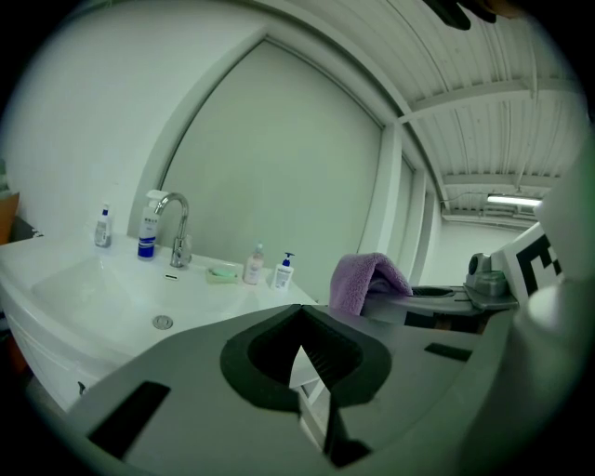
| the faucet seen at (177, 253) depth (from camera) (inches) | 15.7 |
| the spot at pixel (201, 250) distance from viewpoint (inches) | 26.0 |
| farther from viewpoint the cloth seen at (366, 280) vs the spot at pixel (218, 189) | spot at pixel (218, 189) |
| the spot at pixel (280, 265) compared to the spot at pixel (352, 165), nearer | spot at pixel (280, 265) |
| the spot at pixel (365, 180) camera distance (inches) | 47.6 |
